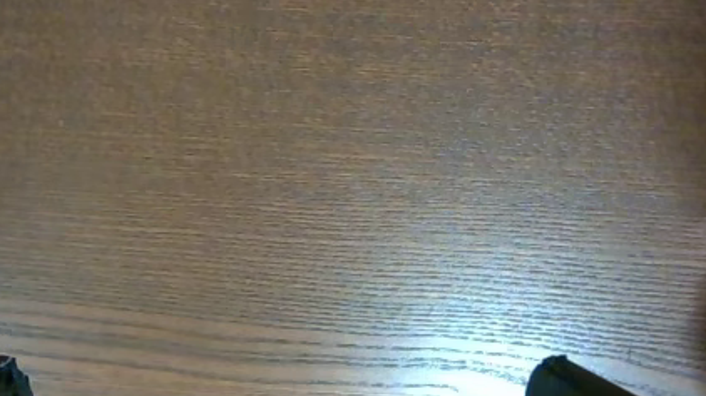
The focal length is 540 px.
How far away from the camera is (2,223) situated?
208 mm

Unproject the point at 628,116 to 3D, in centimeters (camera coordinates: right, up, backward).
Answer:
(10.4, 3.2, -22.3)

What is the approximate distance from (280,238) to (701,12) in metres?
0.178

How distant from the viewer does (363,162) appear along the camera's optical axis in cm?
21.7

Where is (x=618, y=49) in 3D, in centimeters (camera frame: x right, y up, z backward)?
(9.7, 5.6, -21.6)

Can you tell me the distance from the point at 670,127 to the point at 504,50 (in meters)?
0.072

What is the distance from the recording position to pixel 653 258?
0.240 m

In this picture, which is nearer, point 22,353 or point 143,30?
point 143,30

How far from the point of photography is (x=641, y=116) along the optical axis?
224mm

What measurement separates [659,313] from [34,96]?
27.1cm

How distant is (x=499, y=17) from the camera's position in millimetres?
208

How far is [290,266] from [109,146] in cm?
8.8

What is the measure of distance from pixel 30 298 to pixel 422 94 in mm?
184

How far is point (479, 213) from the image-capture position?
22.7cm

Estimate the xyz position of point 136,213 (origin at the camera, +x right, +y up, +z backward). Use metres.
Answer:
(-0.089, -0.006, -0.213)

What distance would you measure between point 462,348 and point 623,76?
4.94 inches

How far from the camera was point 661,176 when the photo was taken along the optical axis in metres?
0.231

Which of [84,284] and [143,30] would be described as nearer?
[143,30]

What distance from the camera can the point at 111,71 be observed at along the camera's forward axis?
19.7 cm

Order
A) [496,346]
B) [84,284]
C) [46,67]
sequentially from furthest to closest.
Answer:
[496,346] > [84,284] > [46,67]

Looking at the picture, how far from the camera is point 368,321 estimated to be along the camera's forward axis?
0.235m

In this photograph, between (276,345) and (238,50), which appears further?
(276,345)

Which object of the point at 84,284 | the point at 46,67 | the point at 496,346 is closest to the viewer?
the point at 46,67
